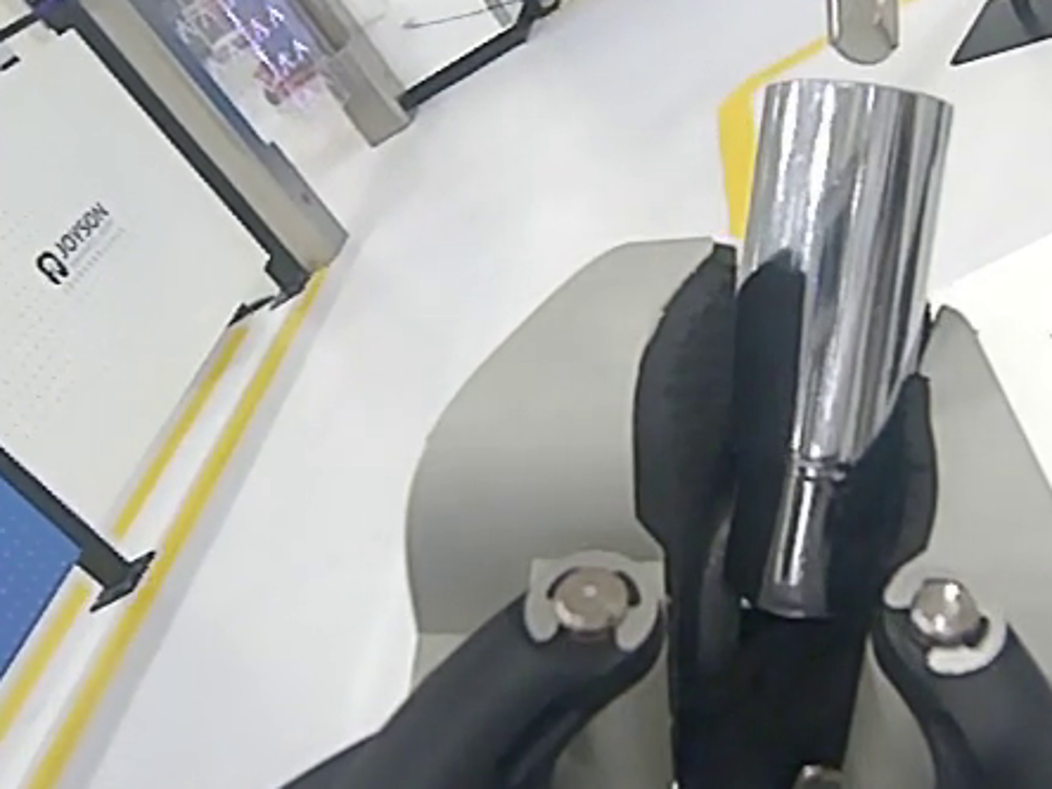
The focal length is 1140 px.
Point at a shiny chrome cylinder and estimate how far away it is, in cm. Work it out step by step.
Pixel: (851, 155)
Opposite edges: (799, 616), (857, 83)
Span in the image = sqrt((857 - 799)**2 + (616 - 83)**2) = 536 px
Actual span ~ 5.1 cm
Distance from the camera = focal length * actual span / span in the image = 1140 * 5.1 / 536 = 10.8 cm
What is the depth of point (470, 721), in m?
0.08
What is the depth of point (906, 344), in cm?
11.1
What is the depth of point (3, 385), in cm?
271.8
